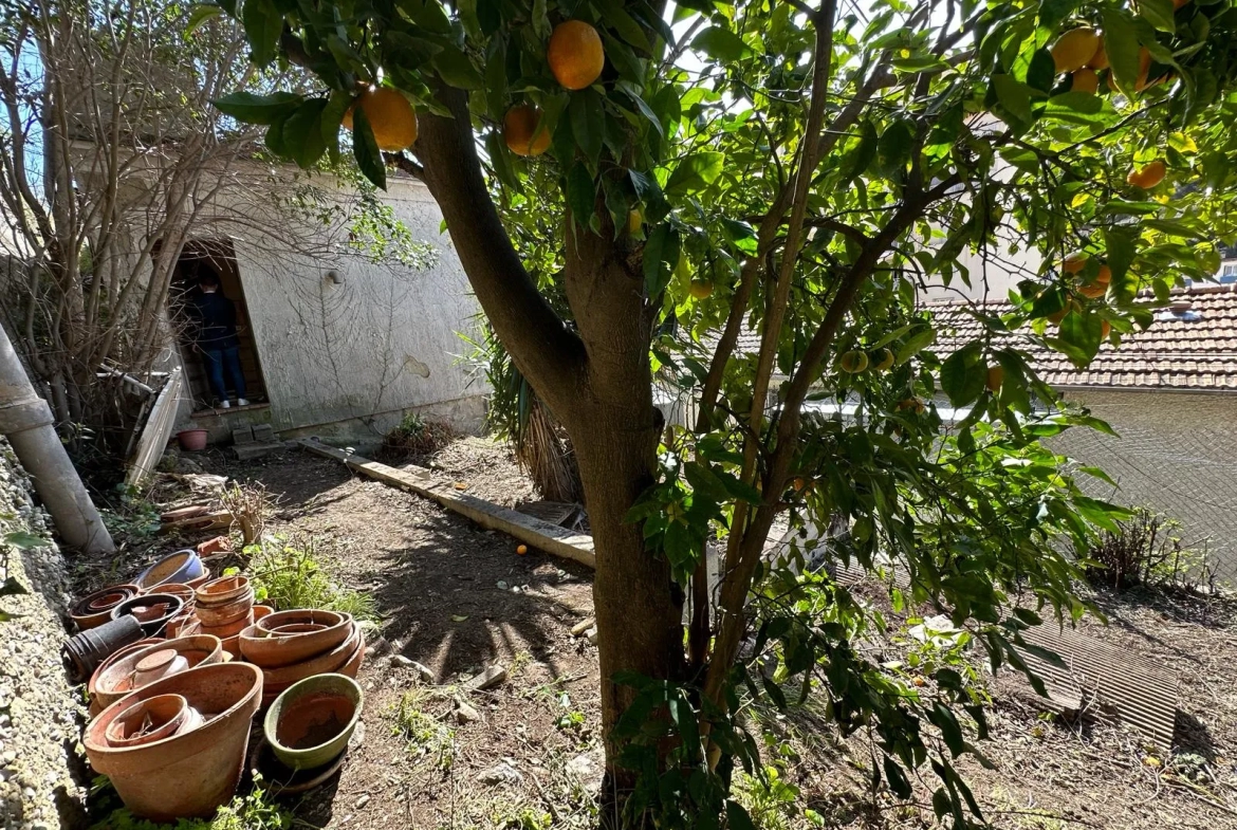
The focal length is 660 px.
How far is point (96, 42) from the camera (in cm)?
296.3
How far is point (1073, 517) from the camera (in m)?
1.046
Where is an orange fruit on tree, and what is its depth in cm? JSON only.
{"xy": [386, 117], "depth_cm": 76.0}
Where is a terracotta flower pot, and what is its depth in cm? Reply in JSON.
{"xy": [130, 661], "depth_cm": 188.6}
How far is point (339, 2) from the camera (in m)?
0.695
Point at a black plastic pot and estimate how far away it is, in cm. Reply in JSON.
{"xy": [99, 645], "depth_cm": 199.3}
